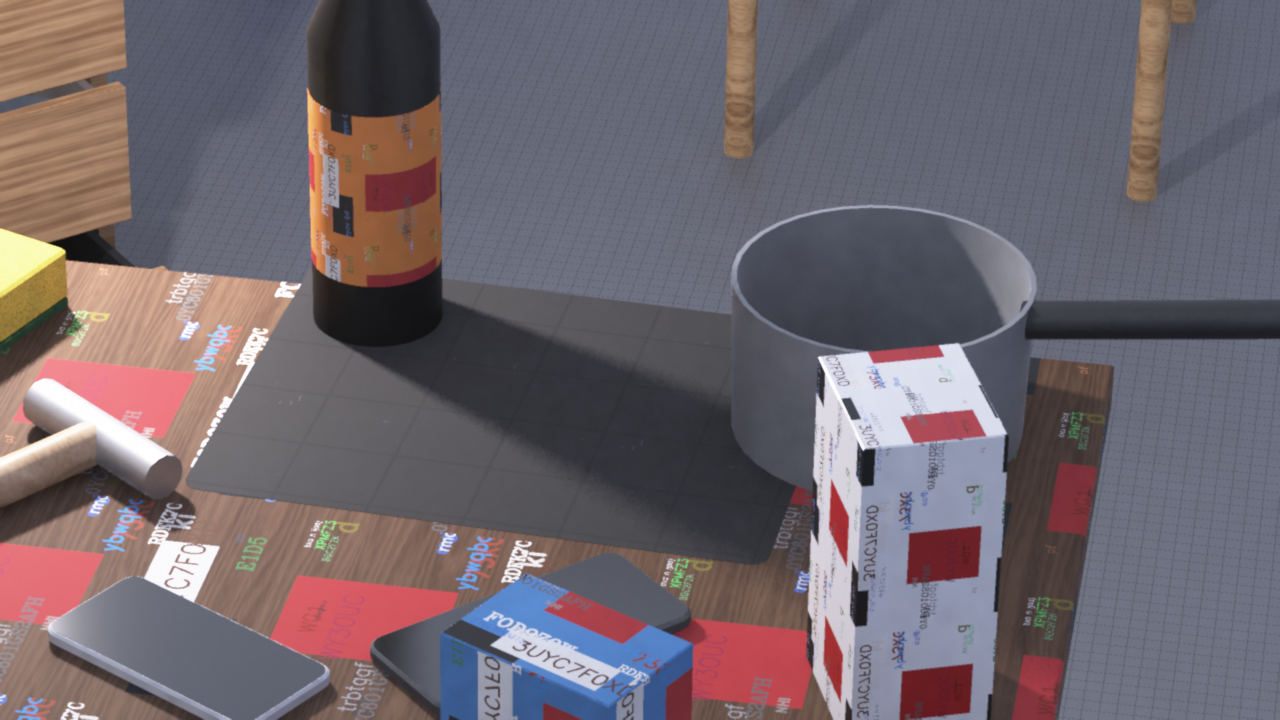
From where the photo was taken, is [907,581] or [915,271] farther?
[915,271]

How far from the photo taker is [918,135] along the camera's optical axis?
4384 mm

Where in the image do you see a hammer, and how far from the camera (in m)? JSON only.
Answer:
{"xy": [82, 448], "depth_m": 2.547}

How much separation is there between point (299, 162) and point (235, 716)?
200.8 cm

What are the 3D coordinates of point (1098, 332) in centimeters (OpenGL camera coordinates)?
(25.1, 1.5, -253.5)

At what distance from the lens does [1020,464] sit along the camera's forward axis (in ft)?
8.482

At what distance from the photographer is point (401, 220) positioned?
8.687ft

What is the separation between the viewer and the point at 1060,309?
2542 millimetres

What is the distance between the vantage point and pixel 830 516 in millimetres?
2330

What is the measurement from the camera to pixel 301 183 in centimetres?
428.3

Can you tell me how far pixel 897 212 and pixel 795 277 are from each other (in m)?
0.069

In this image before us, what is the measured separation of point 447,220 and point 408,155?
1.597 meters

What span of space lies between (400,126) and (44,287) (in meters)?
0.242

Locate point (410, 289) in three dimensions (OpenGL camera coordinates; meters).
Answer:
(-0.133, 0.041, -2.674)

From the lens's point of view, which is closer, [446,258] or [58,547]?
[58,547]

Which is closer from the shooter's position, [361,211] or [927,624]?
[927,624]

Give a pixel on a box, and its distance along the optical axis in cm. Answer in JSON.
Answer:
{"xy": [905, 536], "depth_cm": 227.8}

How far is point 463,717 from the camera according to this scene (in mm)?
2153

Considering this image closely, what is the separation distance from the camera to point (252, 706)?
2356mm
